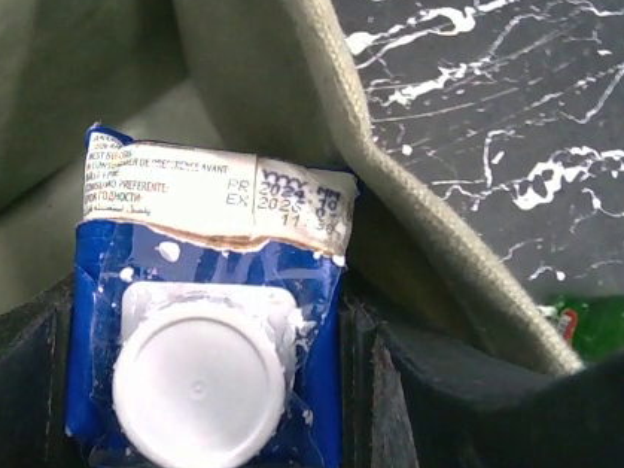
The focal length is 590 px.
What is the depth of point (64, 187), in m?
0.340
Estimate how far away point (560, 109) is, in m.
0.408
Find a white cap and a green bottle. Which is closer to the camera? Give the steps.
White cap: pixel (198, 388), depth: about 9.6 cm
Green bottle: pixel (599, 328), depth: about 33.9 cm
Depths: 9.6 < 33.9
Answer: white cap
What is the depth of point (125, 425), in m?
0.095
